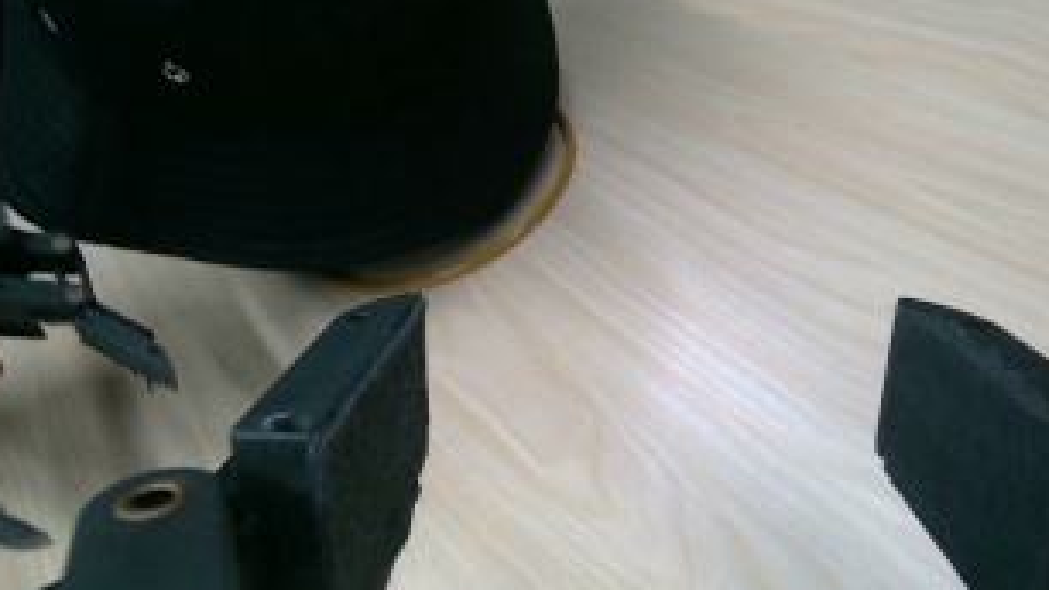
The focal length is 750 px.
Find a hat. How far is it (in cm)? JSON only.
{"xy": [269, 53], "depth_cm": 24.8}
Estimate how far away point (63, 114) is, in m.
0.27
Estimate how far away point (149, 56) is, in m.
0.24
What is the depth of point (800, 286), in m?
0.30
